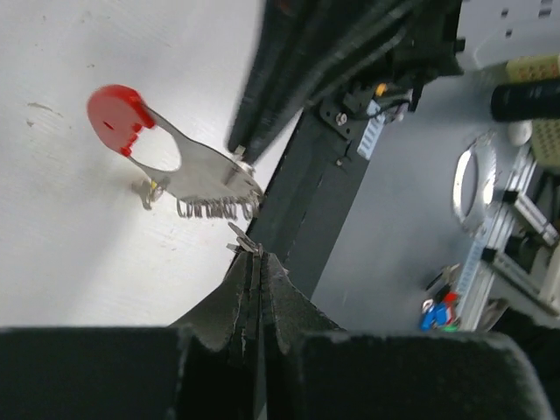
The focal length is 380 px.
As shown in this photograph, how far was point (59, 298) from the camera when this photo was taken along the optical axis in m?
0.33

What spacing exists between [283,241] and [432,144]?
308mm

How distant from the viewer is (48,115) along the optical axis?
0.31 meters

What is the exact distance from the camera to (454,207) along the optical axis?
2.177ft

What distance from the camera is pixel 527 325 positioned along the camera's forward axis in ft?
3.00

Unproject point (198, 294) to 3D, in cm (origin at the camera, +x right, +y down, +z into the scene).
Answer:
(-8.9, 9.2, 41.0)

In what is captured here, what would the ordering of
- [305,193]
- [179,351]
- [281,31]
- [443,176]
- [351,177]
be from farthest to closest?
[443,176], [351,177], [305,193], [281,31], [179,351]

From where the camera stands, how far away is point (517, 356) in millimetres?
33

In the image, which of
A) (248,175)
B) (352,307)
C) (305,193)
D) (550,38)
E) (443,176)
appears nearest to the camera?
(248,175)

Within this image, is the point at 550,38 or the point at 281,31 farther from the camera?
the point at 550,38

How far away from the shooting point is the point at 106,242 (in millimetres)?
349

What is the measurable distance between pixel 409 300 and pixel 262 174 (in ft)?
1.17

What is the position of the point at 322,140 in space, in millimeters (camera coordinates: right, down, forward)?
(52, -87, 479)

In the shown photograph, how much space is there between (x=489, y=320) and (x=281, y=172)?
0.72 metres

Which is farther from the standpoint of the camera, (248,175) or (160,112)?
(160,112)

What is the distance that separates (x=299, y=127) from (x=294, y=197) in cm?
8.4

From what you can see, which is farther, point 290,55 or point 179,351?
point 290,55

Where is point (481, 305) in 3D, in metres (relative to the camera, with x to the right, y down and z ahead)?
(0.400, 0.190, 0.764)

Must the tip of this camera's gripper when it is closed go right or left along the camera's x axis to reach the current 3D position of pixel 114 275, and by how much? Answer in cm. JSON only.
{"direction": "left", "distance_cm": 15.2}

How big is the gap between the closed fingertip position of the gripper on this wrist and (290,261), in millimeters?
331

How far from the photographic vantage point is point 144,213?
0.36 meters

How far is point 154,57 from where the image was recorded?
13.84 inches

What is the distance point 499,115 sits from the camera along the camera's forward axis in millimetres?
682

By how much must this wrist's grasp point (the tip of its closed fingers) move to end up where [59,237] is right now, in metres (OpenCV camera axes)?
(-0.187, 0.005, 0.177)

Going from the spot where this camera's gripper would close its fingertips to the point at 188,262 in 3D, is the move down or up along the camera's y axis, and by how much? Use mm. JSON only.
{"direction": "down", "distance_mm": 35}

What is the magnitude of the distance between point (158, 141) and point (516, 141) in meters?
0.69

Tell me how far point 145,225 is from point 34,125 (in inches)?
5.02
